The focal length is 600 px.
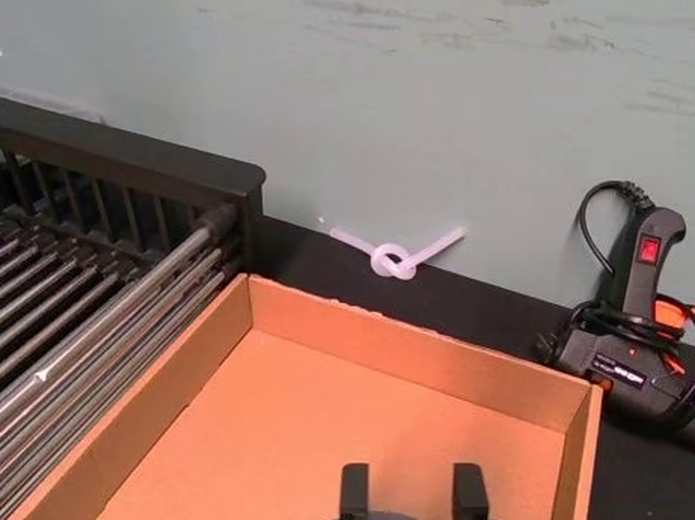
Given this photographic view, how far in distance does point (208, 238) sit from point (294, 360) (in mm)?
86

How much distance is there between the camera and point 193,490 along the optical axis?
0.273 m

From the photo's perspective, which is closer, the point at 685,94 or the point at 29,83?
the point at 685,94

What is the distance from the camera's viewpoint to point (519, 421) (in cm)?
30.9

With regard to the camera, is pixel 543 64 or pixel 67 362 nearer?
pixel 67 362

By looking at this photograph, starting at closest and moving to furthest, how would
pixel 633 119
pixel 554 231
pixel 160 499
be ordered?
pixel 160 499, pixel 633 119, pixel 554 231

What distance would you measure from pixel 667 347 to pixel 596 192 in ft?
0.317

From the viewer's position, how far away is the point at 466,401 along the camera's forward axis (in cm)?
31.9

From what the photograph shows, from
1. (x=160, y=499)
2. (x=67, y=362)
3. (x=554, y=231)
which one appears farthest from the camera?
(x=554, y=231)

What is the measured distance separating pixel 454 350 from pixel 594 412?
0.248ft

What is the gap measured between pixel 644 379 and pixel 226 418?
8.54 inches

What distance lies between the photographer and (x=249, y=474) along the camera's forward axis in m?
0.280

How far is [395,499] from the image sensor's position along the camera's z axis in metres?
0.270

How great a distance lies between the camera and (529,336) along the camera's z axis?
0.362 metres

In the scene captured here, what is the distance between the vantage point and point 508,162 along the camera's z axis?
0.351m

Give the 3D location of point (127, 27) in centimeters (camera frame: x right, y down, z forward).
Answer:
(-14.9, -15.7, 42.7)

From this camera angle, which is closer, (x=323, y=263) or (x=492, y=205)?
(x=492, y=205)

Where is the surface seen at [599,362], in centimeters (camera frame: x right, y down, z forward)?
(13.1, 5.3, 29.7)

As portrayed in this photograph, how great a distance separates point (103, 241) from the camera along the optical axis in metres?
0.396

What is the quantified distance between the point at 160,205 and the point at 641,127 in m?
0.266

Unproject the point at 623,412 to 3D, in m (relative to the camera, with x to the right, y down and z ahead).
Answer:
(0.146, 0.081, 0.299)

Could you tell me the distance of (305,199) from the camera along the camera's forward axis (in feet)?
1.438

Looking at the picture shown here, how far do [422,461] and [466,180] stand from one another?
0.575ft
